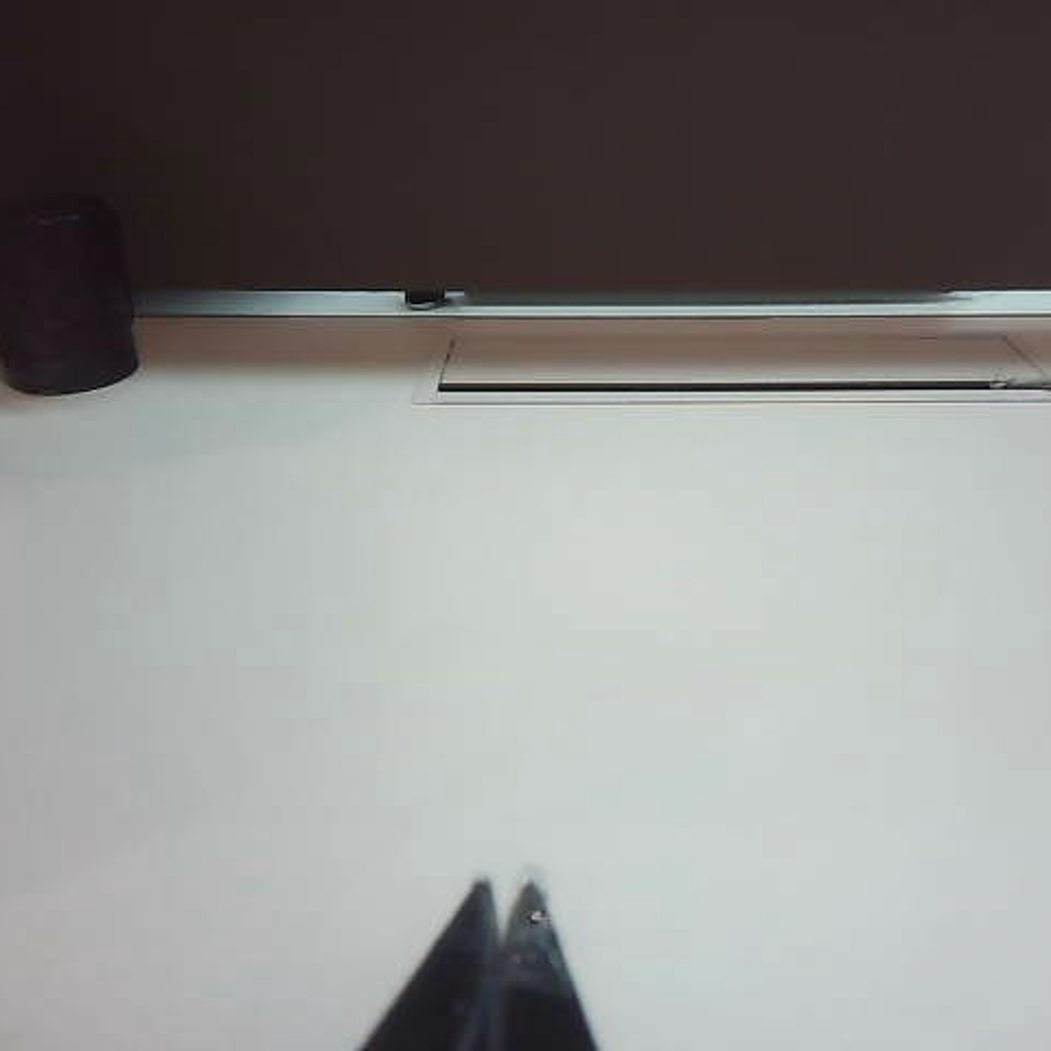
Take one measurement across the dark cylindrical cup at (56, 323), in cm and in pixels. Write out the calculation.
Actual span ≈ 11.1 cm
Endpoints: (36, 199), (68, 391)
Span in pixels = √((68 − 36)² + (391 − 199)²) = 195 px
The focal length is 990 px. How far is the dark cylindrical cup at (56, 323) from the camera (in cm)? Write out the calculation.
Distance from the camera = focal length × actual span / span in pixels = 990 × 11.1 / 195 = 56.4 cm
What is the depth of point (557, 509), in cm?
47.2
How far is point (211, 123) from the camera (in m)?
0.643
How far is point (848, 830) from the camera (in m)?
0.301
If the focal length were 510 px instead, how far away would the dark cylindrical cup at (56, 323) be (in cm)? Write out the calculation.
Distance from the camera = focal length × actual span / span in pixels = 510 × 11.1 / 195 = 29.0 cm
